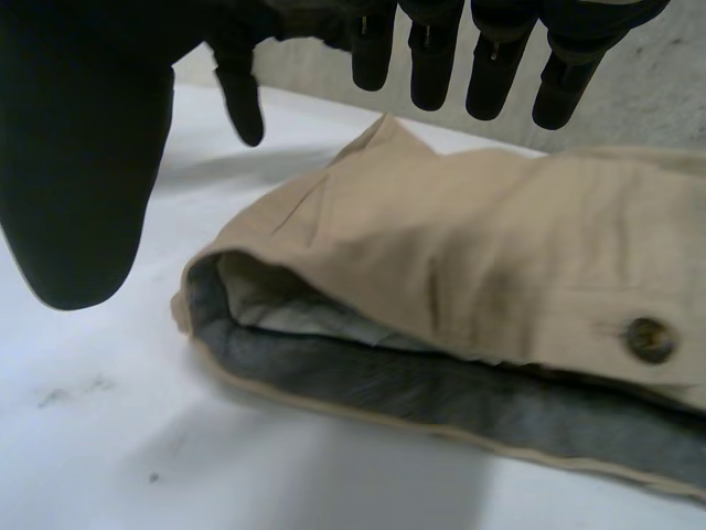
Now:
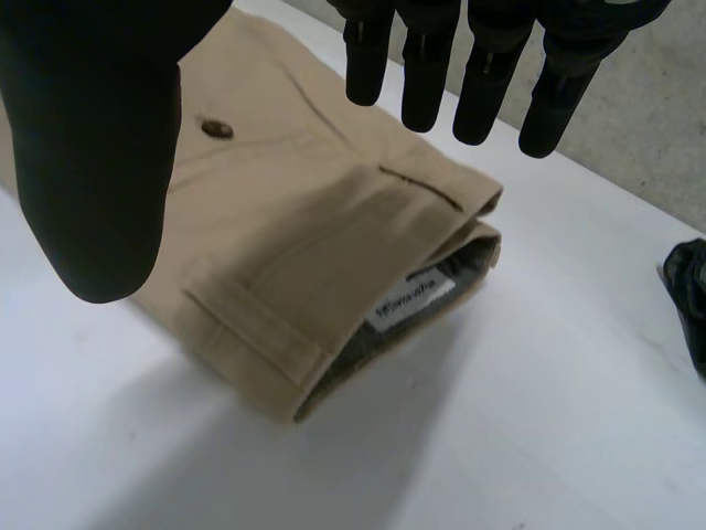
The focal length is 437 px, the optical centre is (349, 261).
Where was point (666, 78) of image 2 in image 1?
out of view
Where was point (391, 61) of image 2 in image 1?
[519, 147]
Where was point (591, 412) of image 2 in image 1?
out of view
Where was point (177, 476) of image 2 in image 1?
out of view
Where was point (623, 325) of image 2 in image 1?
out of view
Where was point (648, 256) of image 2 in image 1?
out of view
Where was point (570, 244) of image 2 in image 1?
out of view
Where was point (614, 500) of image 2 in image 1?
out of view
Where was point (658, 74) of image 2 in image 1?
out of view
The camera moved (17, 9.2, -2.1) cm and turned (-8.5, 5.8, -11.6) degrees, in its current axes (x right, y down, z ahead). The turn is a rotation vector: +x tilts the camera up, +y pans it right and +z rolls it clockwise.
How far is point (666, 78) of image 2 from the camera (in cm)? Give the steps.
Match in image 1: out of view, so can't triangulate
Depth ≈ 53.0 cm
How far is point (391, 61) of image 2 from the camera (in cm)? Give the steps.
Match in image 1: (519, 147)
Lens distortion: small
With the camera's turn undone = (519, 147) rotated by (8.5, -5.8, 11.6) degrees = (502, 114)
Parallax in x = 502 - 391 = 111 px
Pixels from centre = 502 - 349 = 153 px
Depth = (focal length * move right - pixels from centre * move ahead) / parallax = (437 * 17 - 153 * (-2.1)) / 111 = (7429 - (-321.3)) / 111 = 7750.3 / 111 = 69.8 cm
